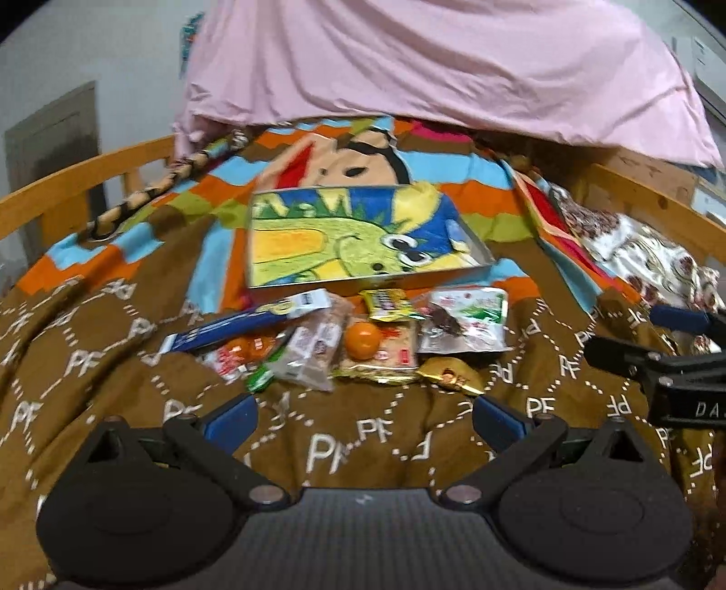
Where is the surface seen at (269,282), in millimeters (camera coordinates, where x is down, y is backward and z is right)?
(-45, -448, -134)

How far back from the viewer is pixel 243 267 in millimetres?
444

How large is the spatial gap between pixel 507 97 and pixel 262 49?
719 mm

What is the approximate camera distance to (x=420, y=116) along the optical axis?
0.712 meters

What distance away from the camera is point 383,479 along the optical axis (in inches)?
8.71

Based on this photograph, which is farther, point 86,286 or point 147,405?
point 86,286

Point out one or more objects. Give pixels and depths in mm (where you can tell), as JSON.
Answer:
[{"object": "brown blanket", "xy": [363, 449], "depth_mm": 239}, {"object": "clear wrapped cake bar", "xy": [313, 350]}, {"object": "small round orange fruit", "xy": [363, 341], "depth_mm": 301}, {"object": "long blue wrapper", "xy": [245, 325], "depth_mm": 304}]

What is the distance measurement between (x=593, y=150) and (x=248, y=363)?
3.031 ft

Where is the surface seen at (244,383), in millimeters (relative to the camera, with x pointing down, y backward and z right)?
(60, -281, -108)

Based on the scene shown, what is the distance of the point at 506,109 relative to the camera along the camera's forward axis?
2.141ft

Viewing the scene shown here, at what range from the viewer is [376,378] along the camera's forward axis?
0.985 feet

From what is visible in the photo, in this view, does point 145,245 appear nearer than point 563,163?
Yes

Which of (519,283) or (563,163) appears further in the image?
(563,163)

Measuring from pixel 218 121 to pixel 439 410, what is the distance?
0.884 m

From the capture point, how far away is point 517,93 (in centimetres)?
61.5

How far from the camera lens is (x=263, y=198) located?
56.0 centimetres

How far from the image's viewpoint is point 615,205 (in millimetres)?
604

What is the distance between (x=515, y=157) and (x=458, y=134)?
15.8 centimetres
